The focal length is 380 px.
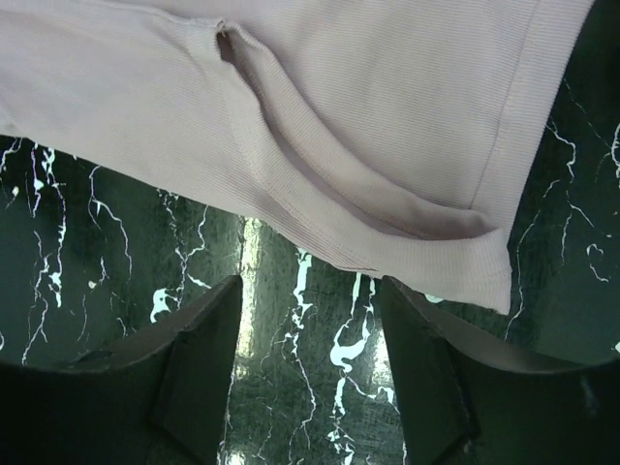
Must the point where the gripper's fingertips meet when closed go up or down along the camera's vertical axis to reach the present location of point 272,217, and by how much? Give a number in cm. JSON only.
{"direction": "up", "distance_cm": 3.1}

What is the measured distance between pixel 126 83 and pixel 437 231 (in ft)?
0.728

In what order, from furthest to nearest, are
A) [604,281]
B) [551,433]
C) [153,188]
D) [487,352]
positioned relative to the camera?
[153,188] > [604,281] > [487,352] > [551,433]

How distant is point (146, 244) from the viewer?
26.2cm

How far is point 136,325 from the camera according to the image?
0.272 meters

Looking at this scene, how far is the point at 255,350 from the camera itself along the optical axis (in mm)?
256

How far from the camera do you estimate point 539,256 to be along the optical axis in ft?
0.708

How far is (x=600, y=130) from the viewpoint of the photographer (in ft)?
0.664

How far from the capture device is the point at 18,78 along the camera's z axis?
0.867 ft

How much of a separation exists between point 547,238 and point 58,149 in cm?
31.4

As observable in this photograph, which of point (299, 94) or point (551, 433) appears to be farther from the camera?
point (299, 94)

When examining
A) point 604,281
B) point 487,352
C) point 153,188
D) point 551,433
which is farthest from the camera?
point 153,188

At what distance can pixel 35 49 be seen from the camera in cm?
26.0

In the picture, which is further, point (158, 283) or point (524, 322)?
point (158, 283)

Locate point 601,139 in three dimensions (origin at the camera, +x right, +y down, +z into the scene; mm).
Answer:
(155, -52, 203)

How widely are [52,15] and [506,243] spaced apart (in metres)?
0.323

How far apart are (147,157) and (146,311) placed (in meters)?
0.108

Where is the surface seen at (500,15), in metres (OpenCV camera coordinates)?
(0.101, -0.120, 0.204)

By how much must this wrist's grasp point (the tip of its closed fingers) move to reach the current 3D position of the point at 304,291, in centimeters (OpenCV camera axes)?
(-0.4, 1.6, 9.6)

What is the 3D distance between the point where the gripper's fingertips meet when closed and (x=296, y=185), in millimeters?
93

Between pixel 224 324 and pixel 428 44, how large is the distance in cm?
19.0

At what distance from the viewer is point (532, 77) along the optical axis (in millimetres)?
204

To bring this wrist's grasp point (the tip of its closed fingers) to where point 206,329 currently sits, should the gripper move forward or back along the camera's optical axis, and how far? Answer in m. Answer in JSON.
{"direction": "back", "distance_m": 0.049}

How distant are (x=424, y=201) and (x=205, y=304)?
0.151m

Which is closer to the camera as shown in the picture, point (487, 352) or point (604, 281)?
point (487, 352)

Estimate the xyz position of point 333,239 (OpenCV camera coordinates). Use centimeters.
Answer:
(1.1, 0.2, 21.9)

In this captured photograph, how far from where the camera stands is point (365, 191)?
0.227m
